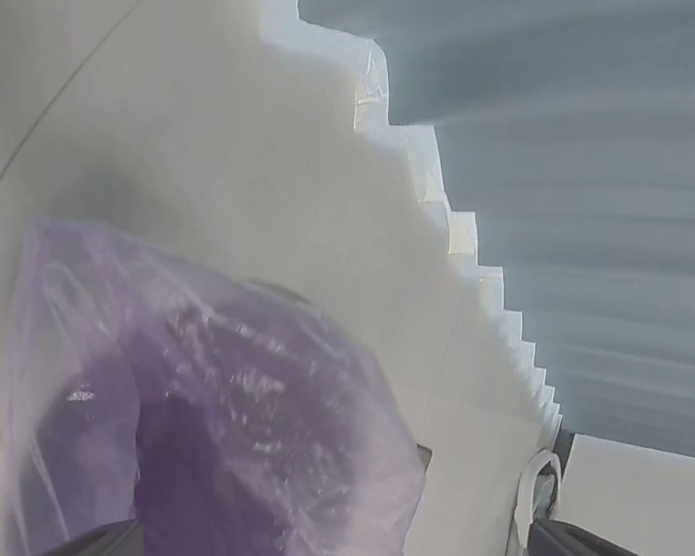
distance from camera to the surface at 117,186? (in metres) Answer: 0.360 metres
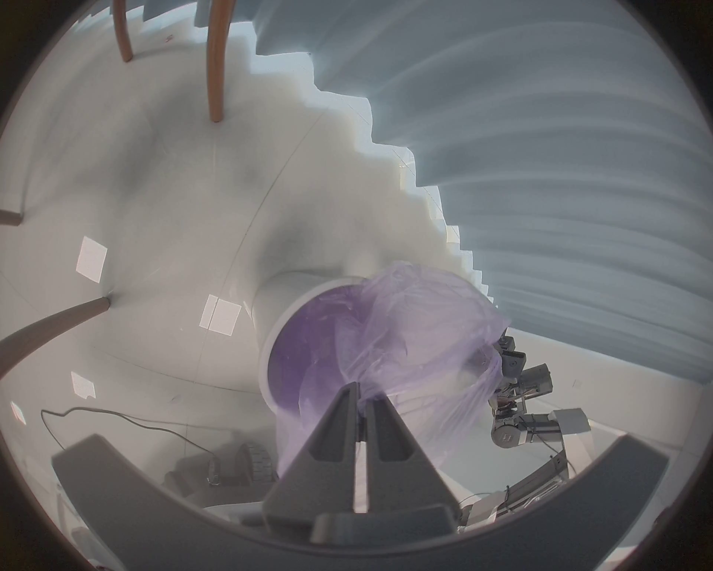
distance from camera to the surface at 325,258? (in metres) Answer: 0.472 metres
